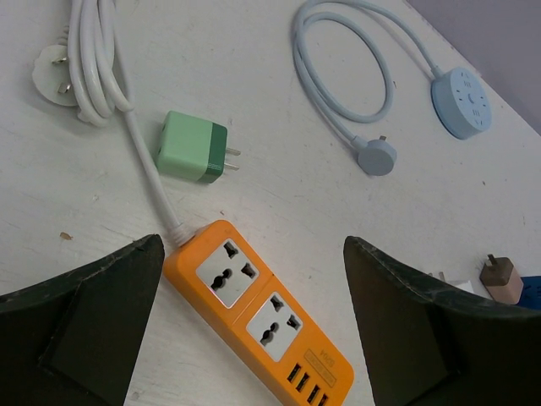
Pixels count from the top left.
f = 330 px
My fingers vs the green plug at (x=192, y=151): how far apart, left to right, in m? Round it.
0.05 m to the left.
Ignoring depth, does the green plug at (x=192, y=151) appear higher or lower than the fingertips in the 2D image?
Higher.
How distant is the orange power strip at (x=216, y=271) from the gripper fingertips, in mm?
72 mm.
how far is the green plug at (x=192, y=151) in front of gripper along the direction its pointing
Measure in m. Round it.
0.09 m.
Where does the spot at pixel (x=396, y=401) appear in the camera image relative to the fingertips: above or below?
Below.
